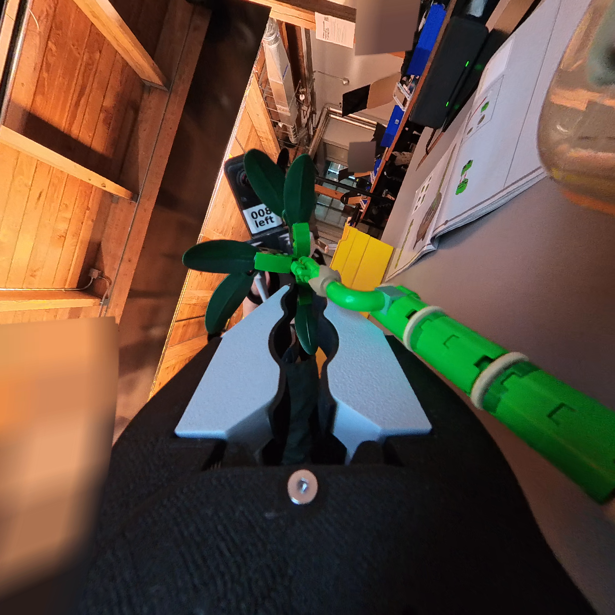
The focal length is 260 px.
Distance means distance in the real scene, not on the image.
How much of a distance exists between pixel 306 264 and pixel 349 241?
378mm

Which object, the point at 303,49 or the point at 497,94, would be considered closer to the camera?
the point at 497,94

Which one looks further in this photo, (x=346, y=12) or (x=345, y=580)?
(x=346, y=12)

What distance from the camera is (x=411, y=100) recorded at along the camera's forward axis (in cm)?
193.5

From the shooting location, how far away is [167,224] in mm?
3137

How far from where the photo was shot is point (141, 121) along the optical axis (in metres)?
2.863

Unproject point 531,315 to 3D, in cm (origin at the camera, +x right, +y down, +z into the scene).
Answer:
(9.9, 0.3, 11.4)

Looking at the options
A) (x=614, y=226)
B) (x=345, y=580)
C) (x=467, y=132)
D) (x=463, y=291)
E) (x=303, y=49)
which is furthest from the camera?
(x=303, y=49)

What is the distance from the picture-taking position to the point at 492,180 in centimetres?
18.3

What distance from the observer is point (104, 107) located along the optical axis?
2.527 meters

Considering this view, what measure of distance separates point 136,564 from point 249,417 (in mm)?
31

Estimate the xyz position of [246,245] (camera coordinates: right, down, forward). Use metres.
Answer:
(-0.029, -0.029, 0.121)

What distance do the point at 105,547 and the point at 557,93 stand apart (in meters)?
0.129

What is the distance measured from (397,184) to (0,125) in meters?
3.662

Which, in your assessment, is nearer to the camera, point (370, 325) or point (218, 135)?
point (370, 325)

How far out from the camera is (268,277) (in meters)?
0.228

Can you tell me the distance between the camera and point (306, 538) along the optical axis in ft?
0.143

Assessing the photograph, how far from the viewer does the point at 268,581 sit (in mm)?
39

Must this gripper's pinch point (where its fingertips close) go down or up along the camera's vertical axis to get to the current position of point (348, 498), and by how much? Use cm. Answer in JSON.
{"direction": "down", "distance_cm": 4.9}

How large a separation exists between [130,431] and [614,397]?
0.435 feet

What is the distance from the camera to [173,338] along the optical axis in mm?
4795

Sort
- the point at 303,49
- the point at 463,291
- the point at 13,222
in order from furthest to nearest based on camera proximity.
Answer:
the point at 303,49, the point at 13,222, the point at 463,291

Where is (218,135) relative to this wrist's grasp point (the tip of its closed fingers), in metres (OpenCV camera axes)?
(-1.043, -2.014, 2.879)

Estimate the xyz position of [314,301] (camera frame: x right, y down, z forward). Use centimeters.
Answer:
(0.3, -0.3, 12.8)

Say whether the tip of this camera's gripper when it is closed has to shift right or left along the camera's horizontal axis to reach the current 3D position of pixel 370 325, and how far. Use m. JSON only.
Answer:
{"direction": "right", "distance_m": 0.026}

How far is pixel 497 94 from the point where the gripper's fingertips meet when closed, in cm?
23.5

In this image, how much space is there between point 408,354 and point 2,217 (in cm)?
327.3
